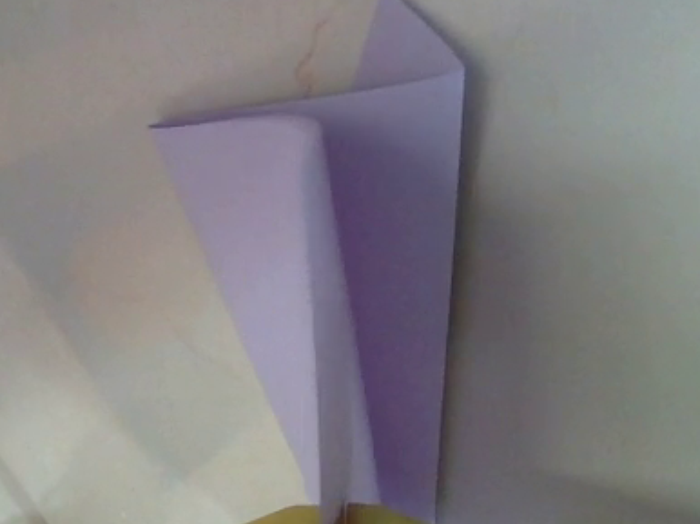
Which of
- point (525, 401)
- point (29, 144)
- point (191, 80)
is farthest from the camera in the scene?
point (29, 144)

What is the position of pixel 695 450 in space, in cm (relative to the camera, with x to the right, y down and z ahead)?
(4.5, 2.5, 9.4)

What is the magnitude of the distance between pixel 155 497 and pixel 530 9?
29.2cm

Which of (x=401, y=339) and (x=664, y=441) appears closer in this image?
(x=664, y=441)

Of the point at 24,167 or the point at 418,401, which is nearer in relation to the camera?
the point at 418,401

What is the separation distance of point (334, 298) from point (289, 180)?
0.070 ft

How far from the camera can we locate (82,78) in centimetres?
16.3

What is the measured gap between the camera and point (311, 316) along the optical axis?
0.441 feet

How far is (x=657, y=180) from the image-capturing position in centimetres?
7.9

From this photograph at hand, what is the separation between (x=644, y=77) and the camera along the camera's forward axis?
0.075 m

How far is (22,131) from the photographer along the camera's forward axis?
20.6cm

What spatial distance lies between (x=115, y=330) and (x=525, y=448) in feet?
0.527

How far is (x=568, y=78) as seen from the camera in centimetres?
8.1

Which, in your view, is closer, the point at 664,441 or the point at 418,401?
the point at 664,441

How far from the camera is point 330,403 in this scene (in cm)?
11.5

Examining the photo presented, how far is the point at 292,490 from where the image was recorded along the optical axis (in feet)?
0.645

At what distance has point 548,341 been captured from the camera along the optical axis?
103 millimetres

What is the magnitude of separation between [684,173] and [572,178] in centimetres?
1.3

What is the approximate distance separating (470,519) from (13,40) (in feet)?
0.519

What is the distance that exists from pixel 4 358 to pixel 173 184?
0.306m

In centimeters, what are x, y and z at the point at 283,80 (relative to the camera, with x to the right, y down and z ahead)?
(-1.1, -2.9, 11.4)

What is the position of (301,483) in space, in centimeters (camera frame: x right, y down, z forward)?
(-1.3, 6.0, 19.0)

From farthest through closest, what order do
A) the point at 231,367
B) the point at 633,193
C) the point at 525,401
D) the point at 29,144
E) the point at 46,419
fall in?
1. the point at 46,419
2. the point at 29,144
3. the point at 231,367
4. the point at 525,401
5. the point at 633,193
